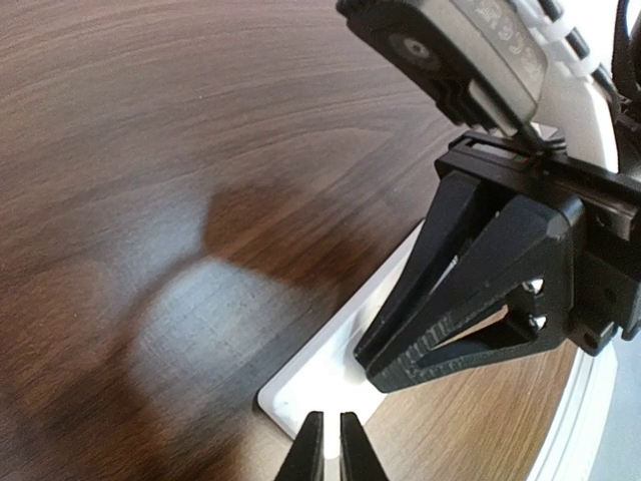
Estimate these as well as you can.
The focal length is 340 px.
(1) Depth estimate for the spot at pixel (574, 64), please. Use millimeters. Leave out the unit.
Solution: 60
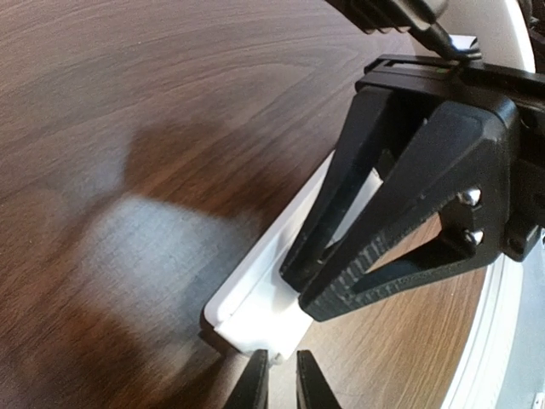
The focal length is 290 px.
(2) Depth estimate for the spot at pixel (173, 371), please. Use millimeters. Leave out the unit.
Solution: 97
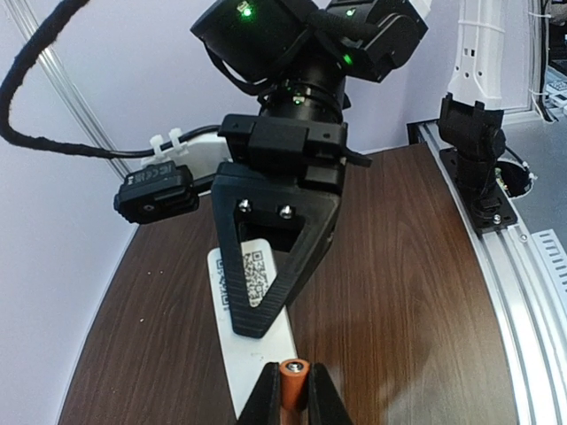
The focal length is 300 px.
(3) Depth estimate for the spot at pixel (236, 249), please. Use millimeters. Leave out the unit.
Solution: 144
